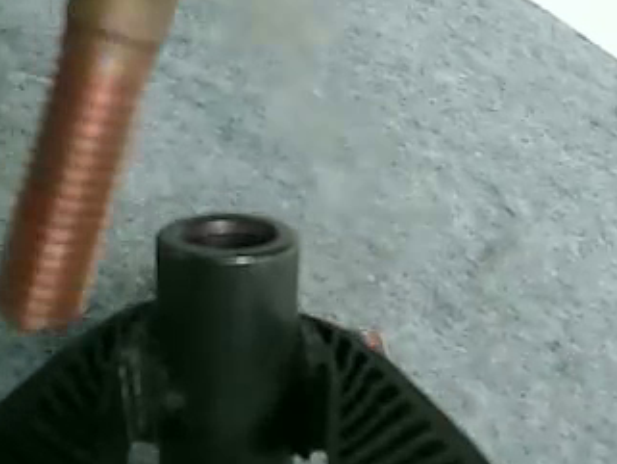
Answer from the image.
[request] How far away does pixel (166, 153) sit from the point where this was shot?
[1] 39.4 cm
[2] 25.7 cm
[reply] 2
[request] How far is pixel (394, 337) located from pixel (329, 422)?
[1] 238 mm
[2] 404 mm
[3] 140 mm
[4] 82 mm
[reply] 3
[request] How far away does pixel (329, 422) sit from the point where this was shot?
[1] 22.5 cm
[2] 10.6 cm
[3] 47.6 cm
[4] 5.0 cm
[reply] 2
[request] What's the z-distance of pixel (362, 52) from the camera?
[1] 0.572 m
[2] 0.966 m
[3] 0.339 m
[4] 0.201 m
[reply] 3
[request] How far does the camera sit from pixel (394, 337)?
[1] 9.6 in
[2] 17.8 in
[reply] 1
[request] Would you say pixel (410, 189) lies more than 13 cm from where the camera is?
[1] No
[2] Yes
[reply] 2
